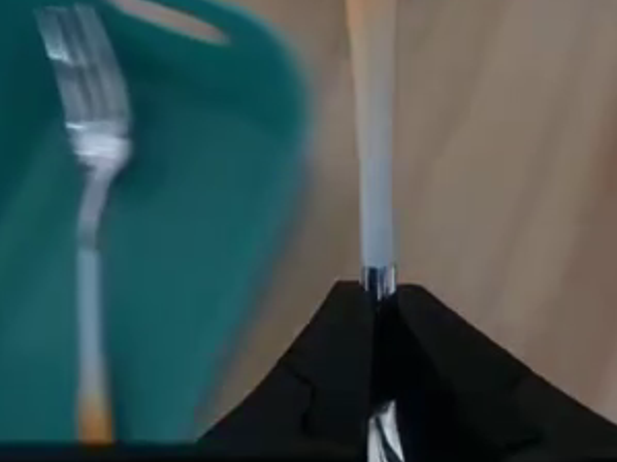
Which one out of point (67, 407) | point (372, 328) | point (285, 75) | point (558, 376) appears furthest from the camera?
point (67, 407)

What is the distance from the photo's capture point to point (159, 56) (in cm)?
25.9

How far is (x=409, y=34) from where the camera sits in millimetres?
282

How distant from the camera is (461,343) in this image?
0.082 m

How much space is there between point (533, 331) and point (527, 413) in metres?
0.195

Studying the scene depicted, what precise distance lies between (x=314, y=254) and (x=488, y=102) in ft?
0.310

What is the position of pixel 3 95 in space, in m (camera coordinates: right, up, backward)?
(-0.119, 0.053, -0.263)

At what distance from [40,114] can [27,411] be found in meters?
0.120

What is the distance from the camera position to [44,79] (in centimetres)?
27.2

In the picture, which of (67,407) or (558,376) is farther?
(67,407)

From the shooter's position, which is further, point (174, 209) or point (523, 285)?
point (174, 209)

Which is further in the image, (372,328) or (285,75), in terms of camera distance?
(285,75)

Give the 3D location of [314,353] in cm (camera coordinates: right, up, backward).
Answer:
(0.1, -1.4, -7.9)

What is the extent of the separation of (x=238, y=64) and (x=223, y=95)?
1.32 inches

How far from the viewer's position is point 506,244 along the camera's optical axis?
25.6 centimetres

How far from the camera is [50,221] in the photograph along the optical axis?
0.933 feet

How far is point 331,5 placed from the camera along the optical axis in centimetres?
29.1

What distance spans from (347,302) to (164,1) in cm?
15.9

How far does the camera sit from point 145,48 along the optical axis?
10.03 inches

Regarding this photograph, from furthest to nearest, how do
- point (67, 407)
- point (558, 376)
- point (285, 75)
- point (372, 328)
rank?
point (67, 407)
point (558, 376)
point (285, 75)
point (372, 328)

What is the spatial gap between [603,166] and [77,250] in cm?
21.5

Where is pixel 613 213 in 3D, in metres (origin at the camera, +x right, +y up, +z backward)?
(0.117, 0.007, -0.252)

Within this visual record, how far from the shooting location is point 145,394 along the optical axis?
263mm
